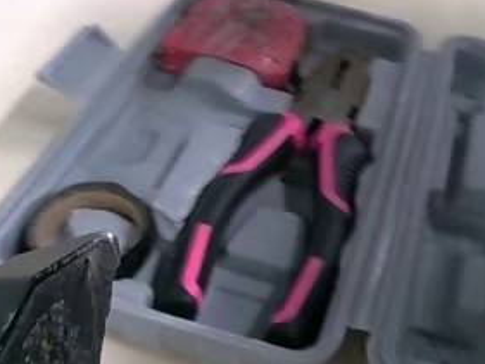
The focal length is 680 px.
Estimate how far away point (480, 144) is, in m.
0.271
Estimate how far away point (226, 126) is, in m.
0.263
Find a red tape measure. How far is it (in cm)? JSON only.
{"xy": [233, 40], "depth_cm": 29.9}
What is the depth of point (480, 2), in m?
0.390
